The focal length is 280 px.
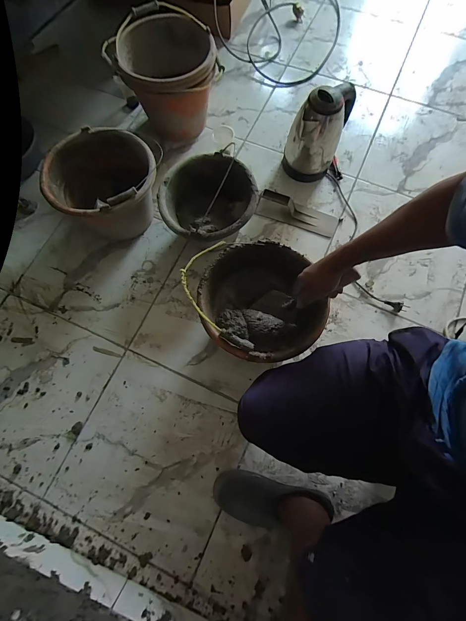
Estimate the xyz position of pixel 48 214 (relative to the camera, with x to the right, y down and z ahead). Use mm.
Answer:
(-619, -322, 946)

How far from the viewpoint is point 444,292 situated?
0.813 metres

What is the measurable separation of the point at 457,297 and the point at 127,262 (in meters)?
0.976

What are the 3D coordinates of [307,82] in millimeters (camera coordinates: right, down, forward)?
(283, -871, 1074)

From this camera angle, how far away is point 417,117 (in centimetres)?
100.7

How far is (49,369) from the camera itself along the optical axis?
776mm

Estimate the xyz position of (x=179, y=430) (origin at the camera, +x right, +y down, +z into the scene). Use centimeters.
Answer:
(-13.6, 30.6, 71.9)

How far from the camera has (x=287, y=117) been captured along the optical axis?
3.367 ft

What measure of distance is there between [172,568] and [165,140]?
48.29 inches

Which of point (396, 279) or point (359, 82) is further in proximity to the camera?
point (359, 82)

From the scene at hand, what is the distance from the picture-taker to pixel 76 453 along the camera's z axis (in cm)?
71.3

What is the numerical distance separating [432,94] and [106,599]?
174.6 centimetres

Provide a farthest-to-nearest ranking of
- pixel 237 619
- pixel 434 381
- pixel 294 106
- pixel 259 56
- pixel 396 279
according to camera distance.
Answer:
pixel 259 56, pixel 294 106, pixel 396 279, pixel 237 619, pixel 434 381

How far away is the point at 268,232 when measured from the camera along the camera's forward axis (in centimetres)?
88.4

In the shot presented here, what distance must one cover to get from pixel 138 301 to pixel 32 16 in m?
0.730

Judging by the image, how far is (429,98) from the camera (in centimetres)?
103.0

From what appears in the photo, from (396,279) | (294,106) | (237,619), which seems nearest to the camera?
(237,619)

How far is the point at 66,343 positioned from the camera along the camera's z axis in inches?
31.40

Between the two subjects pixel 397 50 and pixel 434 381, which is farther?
pixel 397 50

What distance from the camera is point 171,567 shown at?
63.8 cm

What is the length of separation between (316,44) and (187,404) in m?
1.464

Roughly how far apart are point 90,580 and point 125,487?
0.169 m

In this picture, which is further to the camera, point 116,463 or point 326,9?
point 326,9
